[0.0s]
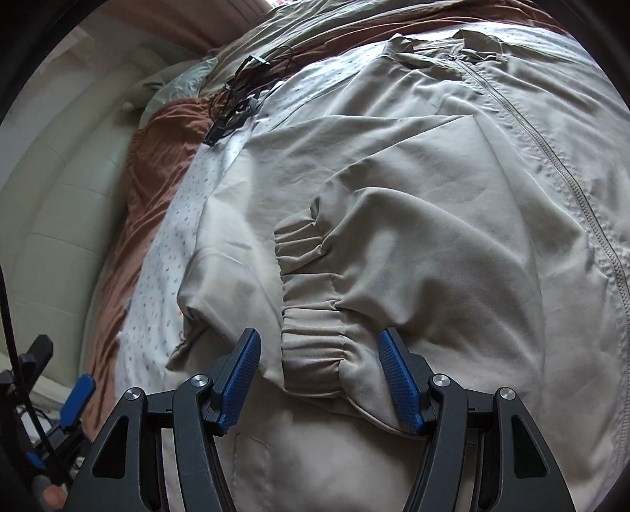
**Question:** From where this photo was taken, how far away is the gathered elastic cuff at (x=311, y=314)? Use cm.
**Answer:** 13.0

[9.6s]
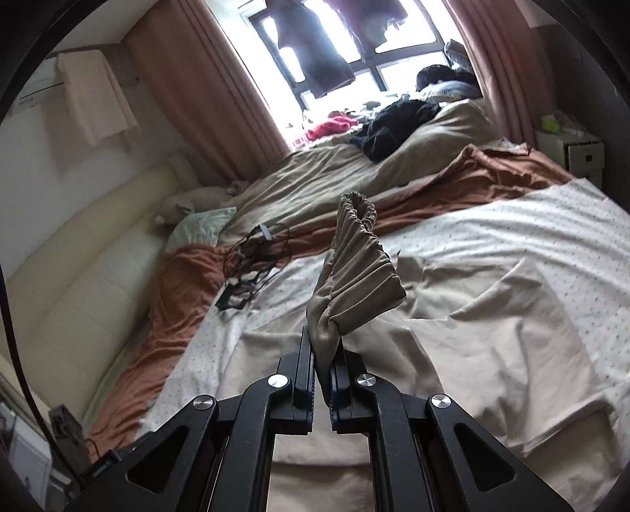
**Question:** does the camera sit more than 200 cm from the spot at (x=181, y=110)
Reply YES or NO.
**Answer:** NO.

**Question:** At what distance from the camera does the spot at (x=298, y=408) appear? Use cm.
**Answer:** 6.9

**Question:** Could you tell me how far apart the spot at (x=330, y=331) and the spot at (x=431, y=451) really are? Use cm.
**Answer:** 6.1

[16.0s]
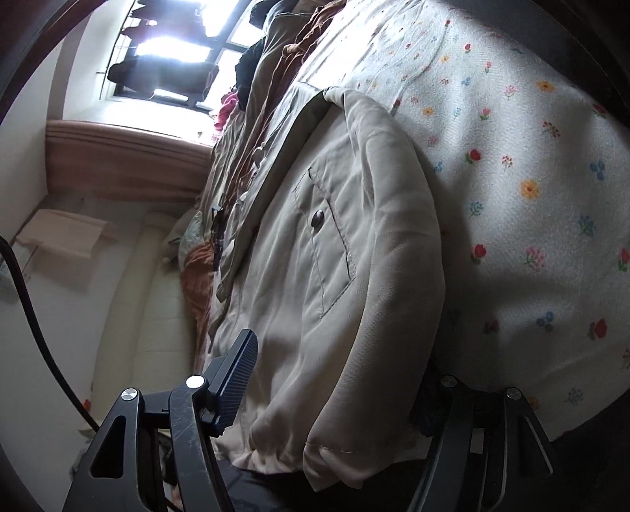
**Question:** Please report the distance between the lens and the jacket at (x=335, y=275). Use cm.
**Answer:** 13.1

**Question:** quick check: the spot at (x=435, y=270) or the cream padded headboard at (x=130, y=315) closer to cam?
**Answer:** spot at (x=435, y=270)

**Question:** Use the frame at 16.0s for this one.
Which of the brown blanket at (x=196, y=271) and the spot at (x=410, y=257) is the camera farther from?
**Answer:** brown blanket at (x=196, y=271)

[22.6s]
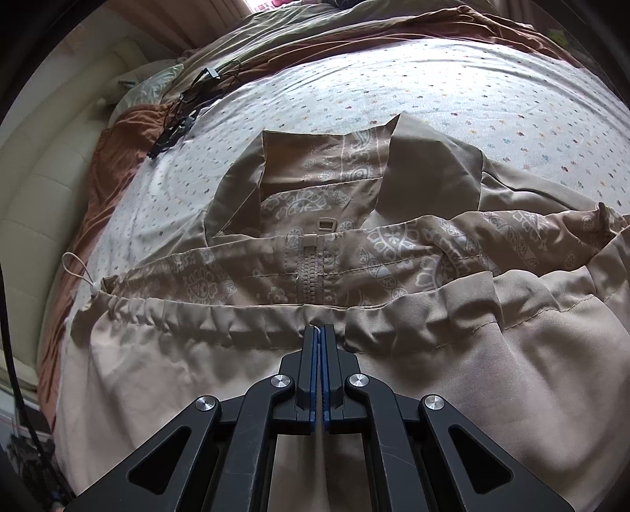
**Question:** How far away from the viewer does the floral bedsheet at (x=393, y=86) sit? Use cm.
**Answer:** 22.3

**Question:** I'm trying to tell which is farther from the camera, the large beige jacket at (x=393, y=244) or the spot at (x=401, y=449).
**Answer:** large beige jacket at (x=393, y=244)

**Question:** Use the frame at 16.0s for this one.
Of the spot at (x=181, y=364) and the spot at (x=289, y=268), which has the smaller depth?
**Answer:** spot at (x=289, y=268)

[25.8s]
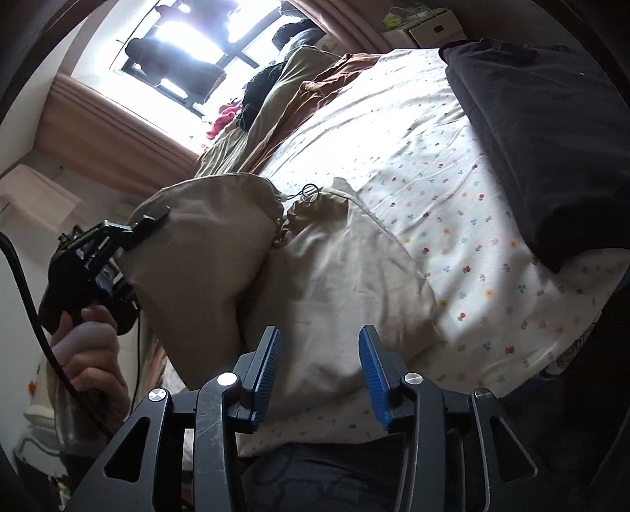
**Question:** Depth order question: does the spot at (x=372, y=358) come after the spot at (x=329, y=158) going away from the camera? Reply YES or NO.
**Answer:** NO.

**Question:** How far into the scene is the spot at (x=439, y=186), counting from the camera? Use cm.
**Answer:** 24.2

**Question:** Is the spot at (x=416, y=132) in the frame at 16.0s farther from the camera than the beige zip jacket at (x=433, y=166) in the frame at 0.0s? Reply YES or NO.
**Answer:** NO.

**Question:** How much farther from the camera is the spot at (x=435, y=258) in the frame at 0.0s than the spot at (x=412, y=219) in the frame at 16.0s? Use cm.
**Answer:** 3.5

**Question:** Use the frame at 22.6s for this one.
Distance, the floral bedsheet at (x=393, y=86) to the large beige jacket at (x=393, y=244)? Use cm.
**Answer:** 24.9

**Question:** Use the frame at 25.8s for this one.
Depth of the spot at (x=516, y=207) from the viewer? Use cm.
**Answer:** 14.3

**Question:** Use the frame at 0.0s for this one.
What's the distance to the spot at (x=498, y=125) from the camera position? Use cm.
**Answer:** 11.9

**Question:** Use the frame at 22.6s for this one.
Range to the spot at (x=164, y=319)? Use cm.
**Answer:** 15.4

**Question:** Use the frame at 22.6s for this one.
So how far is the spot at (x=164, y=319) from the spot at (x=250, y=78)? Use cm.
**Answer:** 58.0

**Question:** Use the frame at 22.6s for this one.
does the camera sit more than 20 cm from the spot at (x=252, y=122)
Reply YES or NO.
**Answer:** YES.

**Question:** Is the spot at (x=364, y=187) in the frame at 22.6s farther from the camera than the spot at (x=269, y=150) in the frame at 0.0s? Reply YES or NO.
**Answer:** NO.

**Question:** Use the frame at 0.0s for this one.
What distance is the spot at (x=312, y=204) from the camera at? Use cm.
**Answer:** 16.6

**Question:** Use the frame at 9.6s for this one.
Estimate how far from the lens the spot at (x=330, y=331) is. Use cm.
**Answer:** 9.7

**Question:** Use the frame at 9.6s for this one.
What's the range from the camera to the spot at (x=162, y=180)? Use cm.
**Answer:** 123.1

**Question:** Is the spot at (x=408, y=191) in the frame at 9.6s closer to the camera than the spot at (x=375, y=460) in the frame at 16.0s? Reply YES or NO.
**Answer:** NO.

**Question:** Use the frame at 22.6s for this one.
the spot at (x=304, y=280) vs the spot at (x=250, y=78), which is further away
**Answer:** spot at (x=250, y=78)

